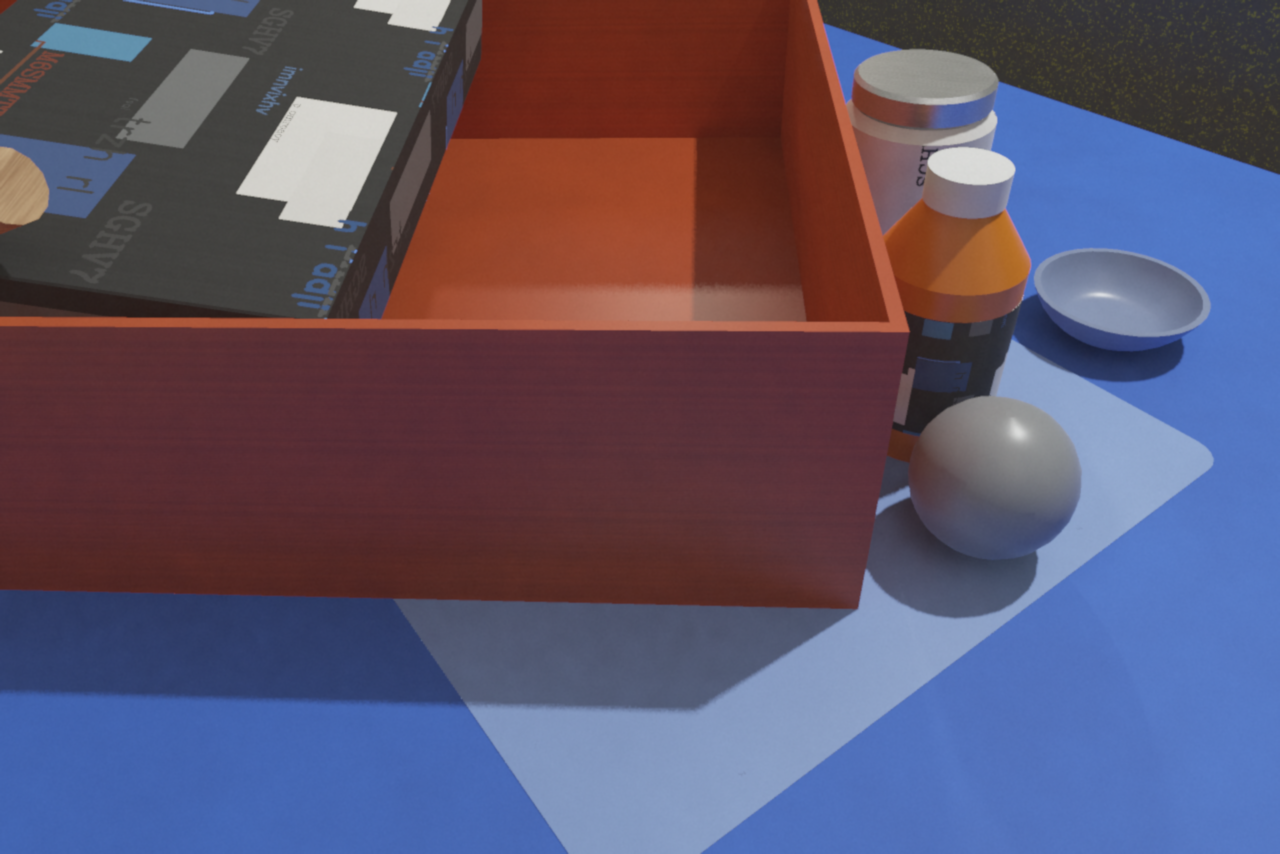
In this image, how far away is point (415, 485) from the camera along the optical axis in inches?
12.46

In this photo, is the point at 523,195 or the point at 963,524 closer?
the point at 963,524

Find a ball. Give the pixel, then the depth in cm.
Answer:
(995, 477), 32.4 cm

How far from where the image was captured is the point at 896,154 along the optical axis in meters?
0.45

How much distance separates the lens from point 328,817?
29.1cm

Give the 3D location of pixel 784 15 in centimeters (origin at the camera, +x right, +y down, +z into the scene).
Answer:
(8.9, -25.3, 59.4)

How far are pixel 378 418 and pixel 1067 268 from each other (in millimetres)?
358

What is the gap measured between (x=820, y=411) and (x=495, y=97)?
43.5 centimetres

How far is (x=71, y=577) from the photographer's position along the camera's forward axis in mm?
357

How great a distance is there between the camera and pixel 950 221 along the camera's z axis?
1.137 feet

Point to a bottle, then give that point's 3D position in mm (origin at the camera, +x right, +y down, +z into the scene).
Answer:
(955, 288), at (114, -50, 348)

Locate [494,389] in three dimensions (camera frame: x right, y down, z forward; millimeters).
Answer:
(-43, -11, 289)

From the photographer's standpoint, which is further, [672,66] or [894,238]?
[672,66]

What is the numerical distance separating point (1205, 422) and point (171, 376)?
40.6 cm

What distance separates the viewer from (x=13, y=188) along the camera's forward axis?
306 mm

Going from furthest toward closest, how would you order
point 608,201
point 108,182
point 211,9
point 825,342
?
point 608,201
point 211,9
point 108,182
point 825,342

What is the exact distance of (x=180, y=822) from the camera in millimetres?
291

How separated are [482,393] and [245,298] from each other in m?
0.11

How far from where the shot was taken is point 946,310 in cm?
35.3
